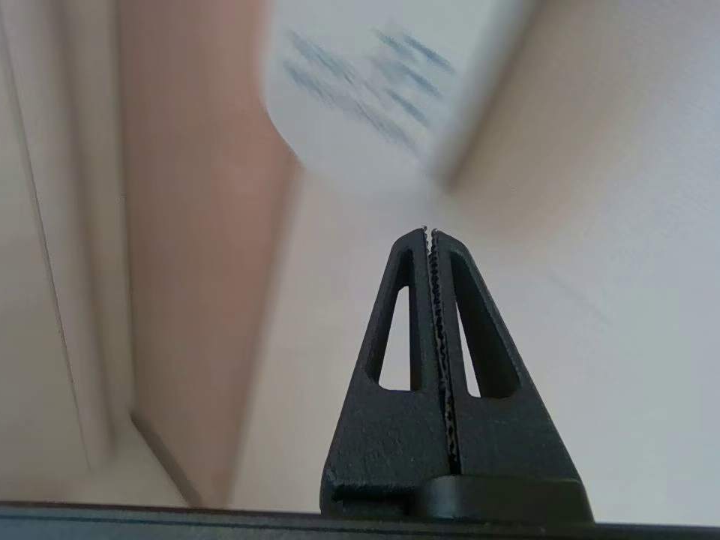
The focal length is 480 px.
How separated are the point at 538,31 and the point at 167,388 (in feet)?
2.37

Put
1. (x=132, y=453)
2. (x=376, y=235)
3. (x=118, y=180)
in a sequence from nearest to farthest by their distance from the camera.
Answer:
(x=376, y=235) < (x=118, y=180) < (x=132, y=453)

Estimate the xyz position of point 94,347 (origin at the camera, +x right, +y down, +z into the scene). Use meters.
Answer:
(-0.379, 0.111, 0.706)

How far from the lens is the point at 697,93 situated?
14.6 centimetres

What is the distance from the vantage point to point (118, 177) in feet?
2.02

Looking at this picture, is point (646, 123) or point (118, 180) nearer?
point (646, 123)

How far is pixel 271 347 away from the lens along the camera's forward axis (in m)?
0.40

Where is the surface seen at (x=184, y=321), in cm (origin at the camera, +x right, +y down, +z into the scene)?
(-21.8, 6.4, 61.1)

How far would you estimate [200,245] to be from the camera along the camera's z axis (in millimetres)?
509

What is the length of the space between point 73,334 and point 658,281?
0.67m

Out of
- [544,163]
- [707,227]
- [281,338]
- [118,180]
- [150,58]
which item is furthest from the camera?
[118,180]

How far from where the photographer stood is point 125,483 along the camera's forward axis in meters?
0.87

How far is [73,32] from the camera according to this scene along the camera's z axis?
1.503 feet

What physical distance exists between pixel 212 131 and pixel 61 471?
0.66 meters

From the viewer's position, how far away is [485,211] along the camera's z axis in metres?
0.22

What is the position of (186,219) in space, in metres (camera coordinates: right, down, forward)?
(-0.180, -0.053, 0.513)

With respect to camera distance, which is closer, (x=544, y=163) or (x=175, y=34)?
(x=544, y=163)

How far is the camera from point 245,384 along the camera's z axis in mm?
527

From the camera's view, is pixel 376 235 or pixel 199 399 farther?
pixel 199 399

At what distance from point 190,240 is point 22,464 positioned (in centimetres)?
44.1

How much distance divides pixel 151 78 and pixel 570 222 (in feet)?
1.43

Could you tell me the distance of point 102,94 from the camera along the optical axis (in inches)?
20.62

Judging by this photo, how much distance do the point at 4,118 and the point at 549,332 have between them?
0.46m
